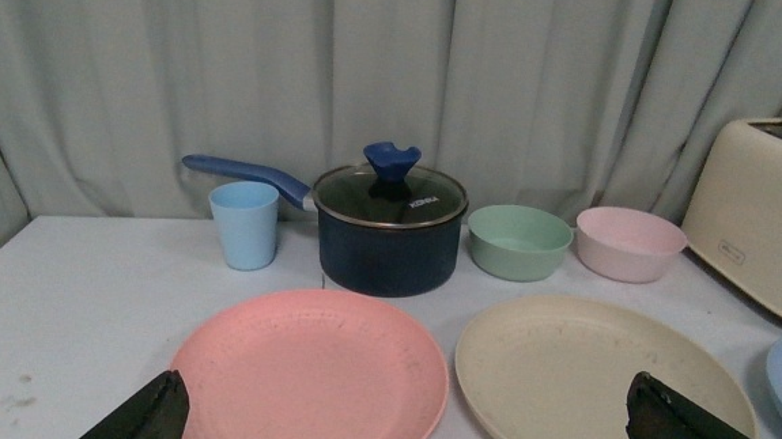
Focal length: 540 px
The green bowl near (514,230) is roughly 11 centimetres across.
The real-world distance between the green bowl near (514,230) and the pink bowl near (611,230) is approximately 12 centimetres.
